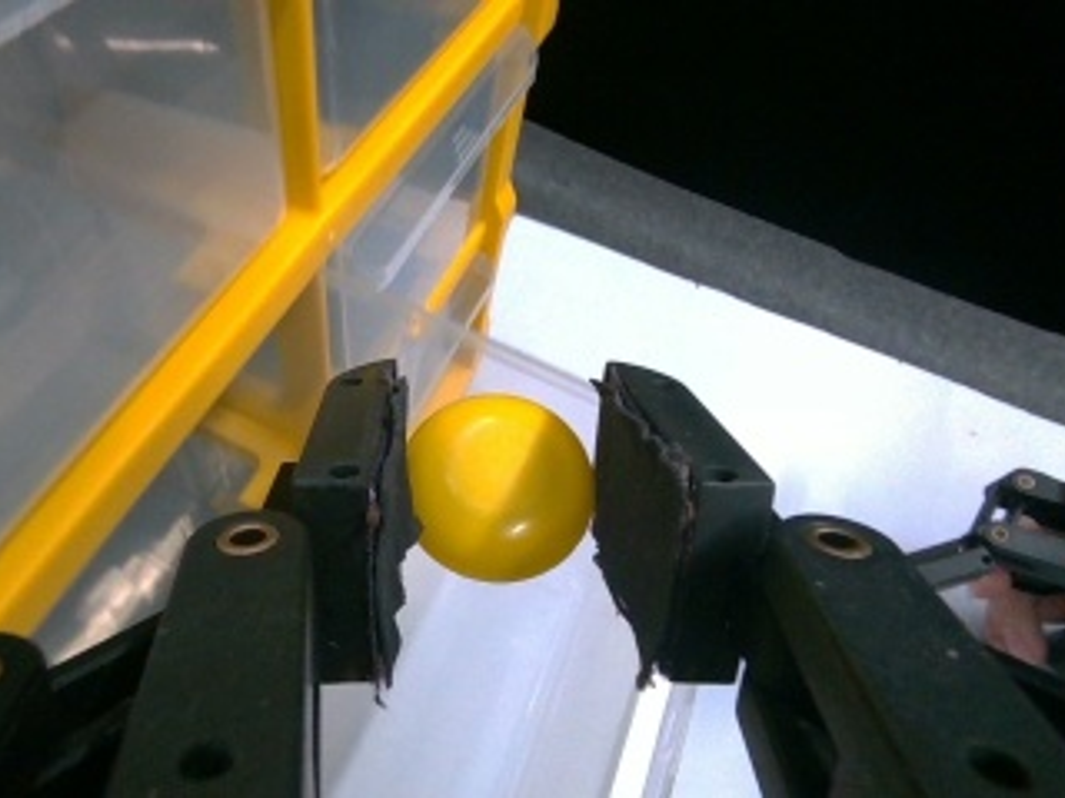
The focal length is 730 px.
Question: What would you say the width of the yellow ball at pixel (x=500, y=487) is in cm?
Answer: 2.4 cm

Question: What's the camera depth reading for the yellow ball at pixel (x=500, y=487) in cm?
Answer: 8.8 cm

